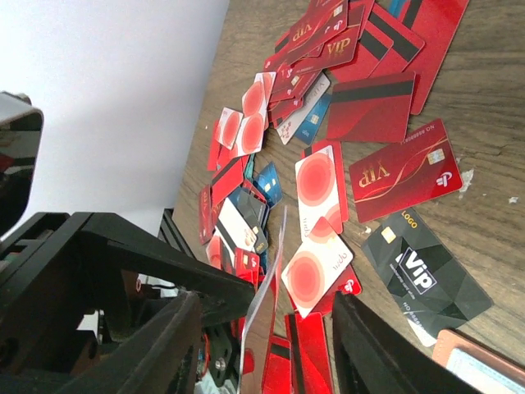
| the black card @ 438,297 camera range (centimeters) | 20.8 |
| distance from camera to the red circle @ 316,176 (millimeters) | 318 |
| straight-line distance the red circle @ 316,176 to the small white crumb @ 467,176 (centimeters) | 13.9 |
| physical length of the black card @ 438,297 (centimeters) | 8.3 |
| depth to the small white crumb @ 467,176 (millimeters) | 203 |
